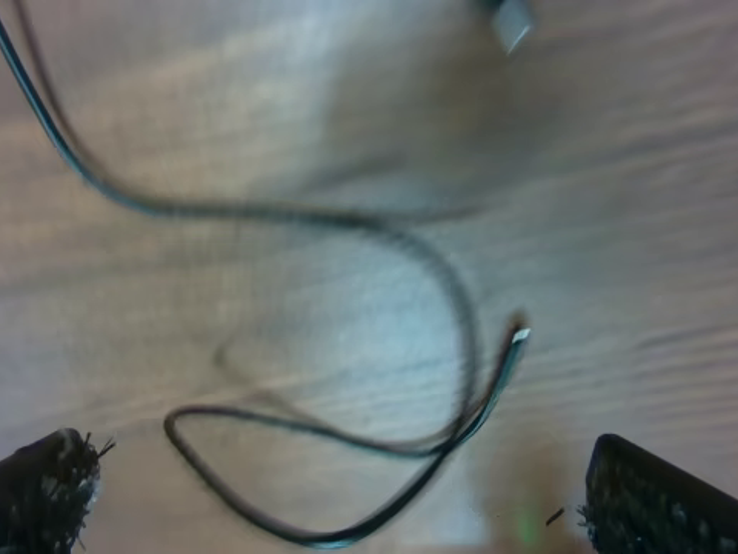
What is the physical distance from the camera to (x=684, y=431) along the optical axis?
0.26 metres

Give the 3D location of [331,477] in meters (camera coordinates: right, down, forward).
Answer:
(-0.024, 0.127, 0.314)

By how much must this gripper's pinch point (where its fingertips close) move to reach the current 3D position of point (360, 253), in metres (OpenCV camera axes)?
(0.000, -0.045, 0.131)

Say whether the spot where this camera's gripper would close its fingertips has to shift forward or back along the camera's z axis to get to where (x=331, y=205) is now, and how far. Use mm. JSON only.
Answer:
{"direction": "forward", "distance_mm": 121}

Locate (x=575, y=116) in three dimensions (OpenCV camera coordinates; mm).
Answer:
(75, -59, 184)

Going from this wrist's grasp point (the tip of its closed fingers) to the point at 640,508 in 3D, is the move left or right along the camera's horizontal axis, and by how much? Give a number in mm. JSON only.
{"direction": "right", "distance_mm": 47}

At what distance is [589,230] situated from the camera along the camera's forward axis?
0.21 meters

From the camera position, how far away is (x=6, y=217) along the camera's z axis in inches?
9.46

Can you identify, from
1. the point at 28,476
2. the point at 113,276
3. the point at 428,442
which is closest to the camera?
the point at 28,476

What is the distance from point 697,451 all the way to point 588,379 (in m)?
0.08

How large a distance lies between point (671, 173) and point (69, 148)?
24.9 centimetres

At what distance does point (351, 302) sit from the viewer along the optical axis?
0.790 ft

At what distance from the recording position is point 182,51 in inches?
7.44

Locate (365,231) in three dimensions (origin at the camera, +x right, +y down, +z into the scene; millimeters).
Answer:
(-2, -20, 220)

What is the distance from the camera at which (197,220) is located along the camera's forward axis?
0.747 feet

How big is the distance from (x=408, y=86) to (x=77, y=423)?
300 millimetres

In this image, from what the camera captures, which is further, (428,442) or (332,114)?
(428,442)

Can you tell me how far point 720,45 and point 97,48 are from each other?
0.23 m

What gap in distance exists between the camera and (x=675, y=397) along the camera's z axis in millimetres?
246

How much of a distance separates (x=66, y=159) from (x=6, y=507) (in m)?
0.19

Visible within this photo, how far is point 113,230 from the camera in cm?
23.6

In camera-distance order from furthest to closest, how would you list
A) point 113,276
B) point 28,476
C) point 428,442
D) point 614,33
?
point 428,442, point 113,276, point 614,33, point 28,476

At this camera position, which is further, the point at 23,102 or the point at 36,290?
the point at 36,290

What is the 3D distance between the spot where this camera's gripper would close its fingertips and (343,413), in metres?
0.19

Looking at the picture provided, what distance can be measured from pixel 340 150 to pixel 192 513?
298 millimetres

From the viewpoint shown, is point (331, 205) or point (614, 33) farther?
point (331, 205)

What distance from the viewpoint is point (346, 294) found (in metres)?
0.24
